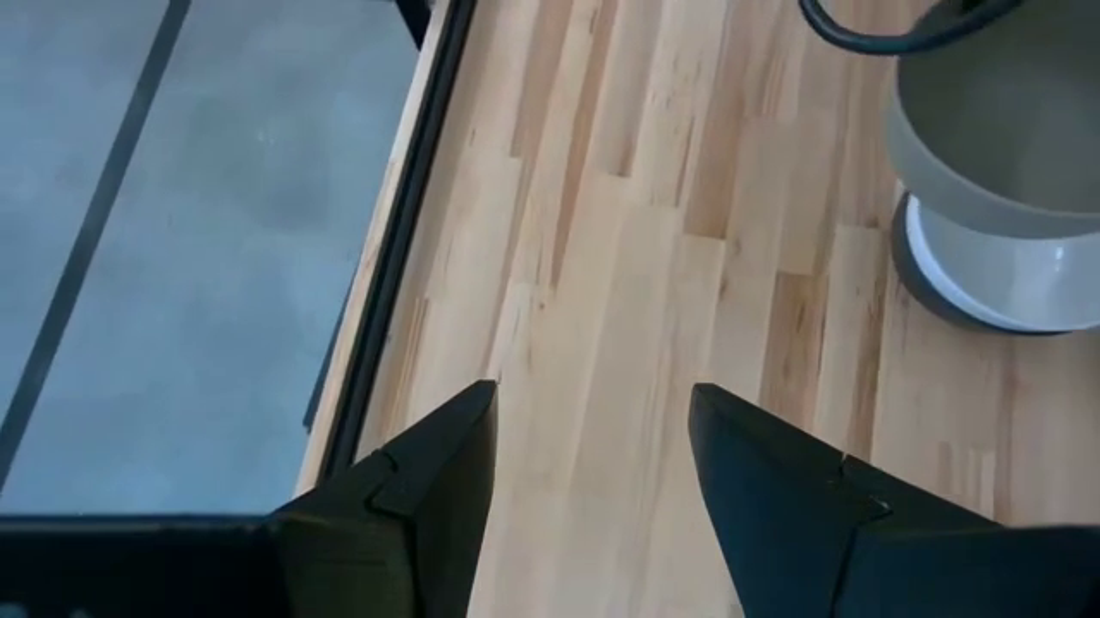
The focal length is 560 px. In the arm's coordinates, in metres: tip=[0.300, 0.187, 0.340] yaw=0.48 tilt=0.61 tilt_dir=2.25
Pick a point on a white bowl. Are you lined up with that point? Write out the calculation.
White bowl: at (996, 282)
Spot straight below the gripper: (627, 445)
Gap right in the picture ≈ 0.262 m
Gap up in the picture ≈ 0.108 m
Picture right, in the arm's axes = (cos(yaw), sin(yaw)) = (cos(0.48), sin(0.48)) = (0.887, 0.462)
Picture up, in the arm's axes = (-sin(yaw), cos(yaw)) = (-0.462, 0.887)
Move = gap right × picture right + gap up × picture up = 0.262 × (0.887, 0.462) + 0.108 × (-0.462, 0.887) = (0.182, 0.217) m
Goal = tip + move = (0.300, 0.187) + (0.182, 0.217) = (0.482, 0.404) m
Length of the move = √(0.182² + 0.217²) = 0.283 m
Lined up (within 0.02 m)? 0.283 ≥ 0.02, so no
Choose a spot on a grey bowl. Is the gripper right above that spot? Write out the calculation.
Grey bowl: at (1016, 119)
Spot straight below the gripper: (627, 445)
Gap right in the picture ≈ 0.217 m
Gap up in the picture ≈ 0.167 m
Picture right, in the arm's axes = (cos(yaw), sin(yaw)) = (cos(0.48), sin(0.48)) = (0.887, 0.462)
Picture up, in the arm's axes = (-sin(yaw), cos(yaw)) = (-0.462, 0.887)
Move = gap right × picture right + gap up × picture up = 0.217 × (0.887, 0.462) + 0.167 × (-0.462, 0.887) = (0.115, 0.248) m
Goal = tip + move = (0.300, 0.187) + (0.115, 0.248) = (0.415, 0.435) m
Length of the move = √(0.115² + 0.248²) = 0.273 m
Lined up (within 0.02 m)? 0.273 ≥ 0.02, so no
